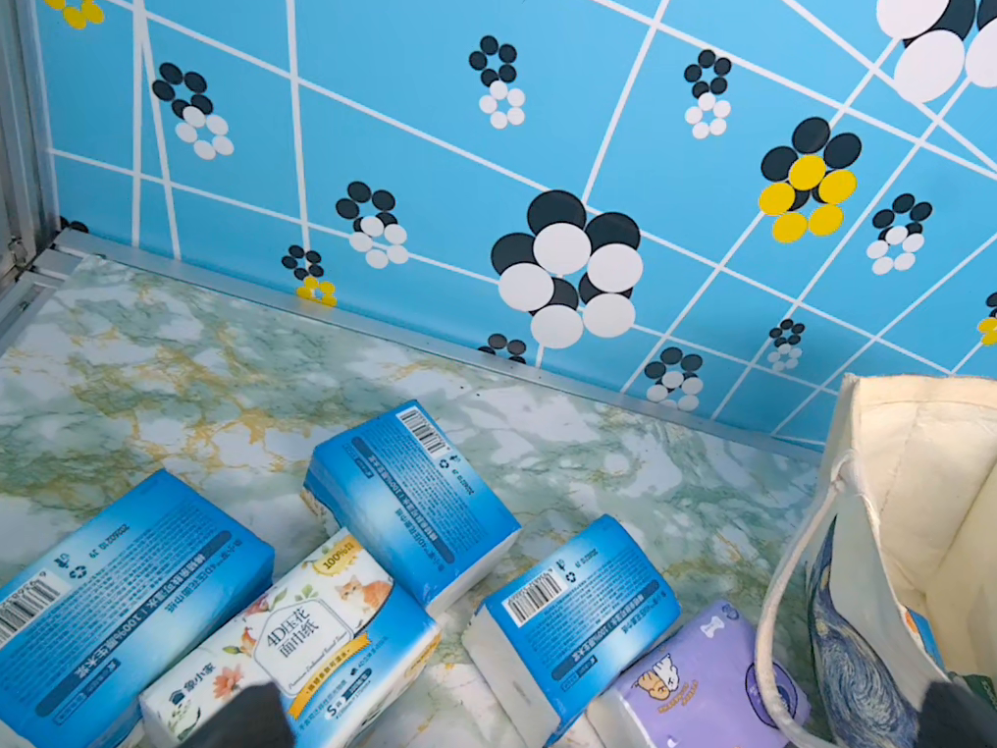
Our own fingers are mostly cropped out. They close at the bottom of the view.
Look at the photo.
Q1. What is the separation between the fingertips and the lilac pack? (Unit: cm) Roughly is fine.
A1. Straight-line range from the fingertips to the lilac pack: 41 cm.

